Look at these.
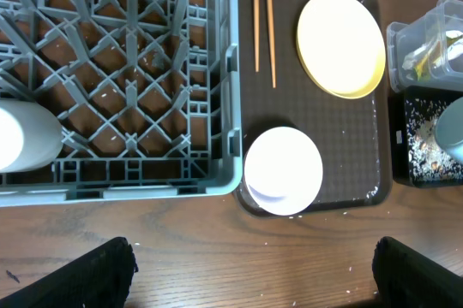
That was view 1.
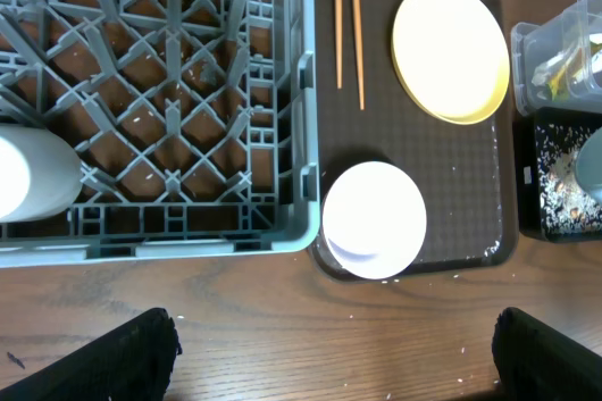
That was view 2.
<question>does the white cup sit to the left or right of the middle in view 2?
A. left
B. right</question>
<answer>A</answer>
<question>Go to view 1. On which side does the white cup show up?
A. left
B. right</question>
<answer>A</answer>
